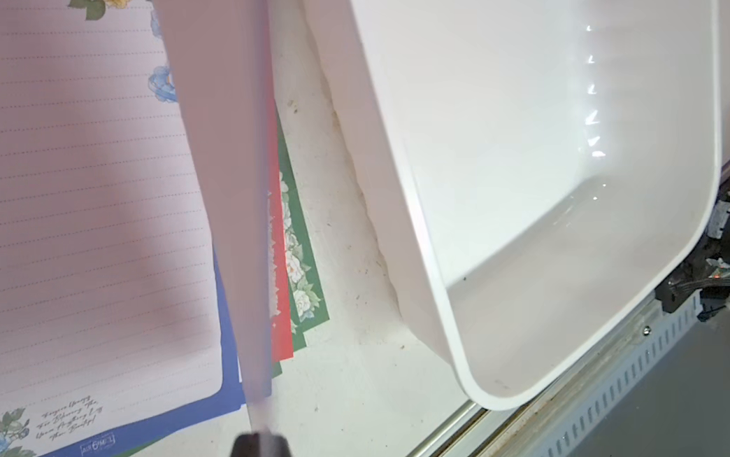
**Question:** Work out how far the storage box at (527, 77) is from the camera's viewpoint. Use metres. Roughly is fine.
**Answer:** approximately 0.35 meters

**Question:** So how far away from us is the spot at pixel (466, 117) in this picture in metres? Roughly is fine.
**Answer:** approximately 0.33 meters

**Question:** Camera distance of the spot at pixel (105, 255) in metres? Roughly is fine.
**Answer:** approximately 0.21 meters

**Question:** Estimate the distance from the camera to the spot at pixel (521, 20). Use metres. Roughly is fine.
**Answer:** approximately 0.34 meters

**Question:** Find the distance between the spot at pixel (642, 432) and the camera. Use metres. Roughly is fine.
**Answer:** approximately 0.56 meters

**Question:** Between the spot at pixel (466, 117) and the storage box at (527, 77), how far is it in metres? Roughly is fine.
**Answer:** approximately 0.06 meters

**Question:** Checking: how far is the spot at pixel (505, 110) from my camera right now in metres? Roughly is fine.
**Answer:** approximately 0.35 meters

